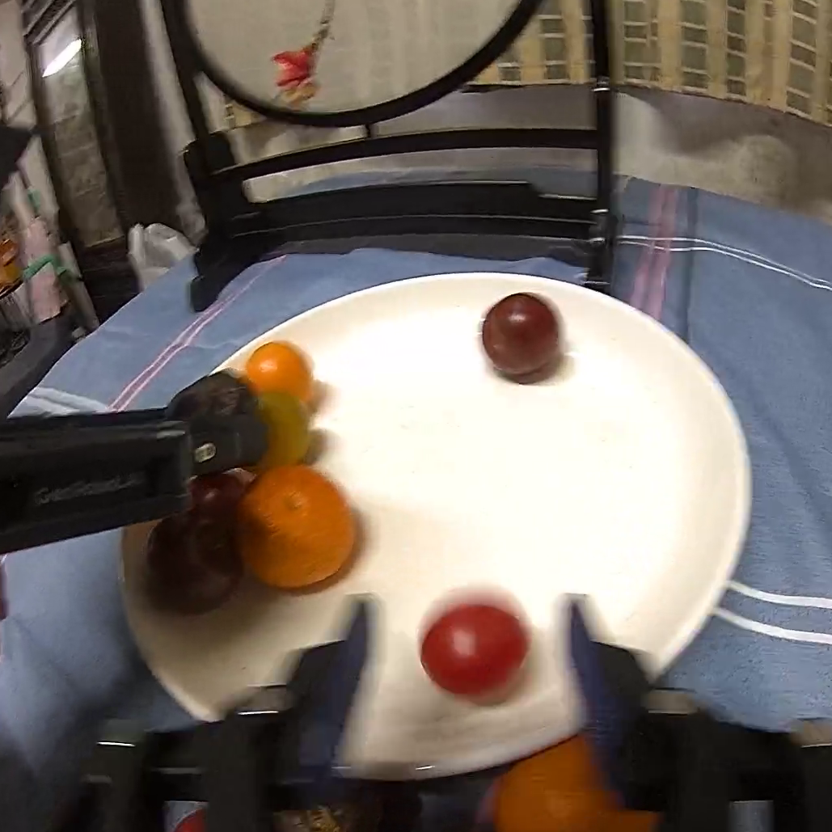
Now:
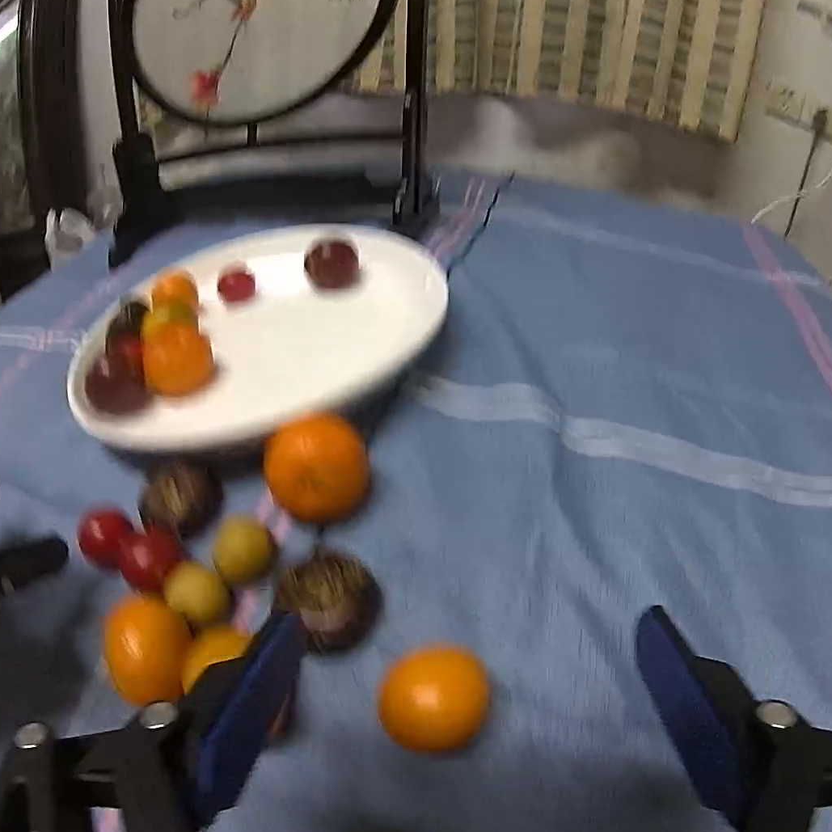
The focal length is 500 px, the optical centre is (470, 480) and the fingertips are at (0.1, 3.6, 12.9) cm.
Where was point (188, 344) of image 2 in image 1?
[312, 506]
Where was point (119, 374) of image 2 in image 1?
[198, 563]
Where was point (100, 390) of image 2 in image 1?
[170, 587]
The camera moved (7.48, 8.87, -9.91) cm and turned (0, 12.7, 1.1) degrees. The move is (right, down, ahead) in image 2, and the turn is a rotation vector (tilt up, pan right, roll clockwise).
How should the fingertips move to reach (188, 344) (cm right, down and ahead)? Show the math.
In image 1: (312, 506)
Lens distortion: too large to triangulate
Depth ≈ 24.5 cm
Right of the camera ≈ -16.1 cm
Down from the camera ≈ -7.8 cm
From the fingertips = (right, down, depth) − fingertips = (-16.1, -7.8, 24.5) − (0.1, 3.6, 12.9) = (-16.2, -11.4, 11.6) cm
Between the fingers? no
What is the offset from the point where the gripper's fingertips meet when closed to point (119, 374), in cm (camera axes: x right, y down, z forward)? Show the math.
In image 1: (198, 563)
Lens distortion: too large to triangulate
Depth ≈ 22.3 cm
Right of the camera ≈ -19.5 cm
Down from the camera ≈ -5.9 cm
From the fingertips = (right, down, depth) − fingertips = (-19.5, -5.9, 22.3) − (0.1, 3.6, 12.9) = (-19.6, -9.5, 9.4) cm
Between the fingers? no
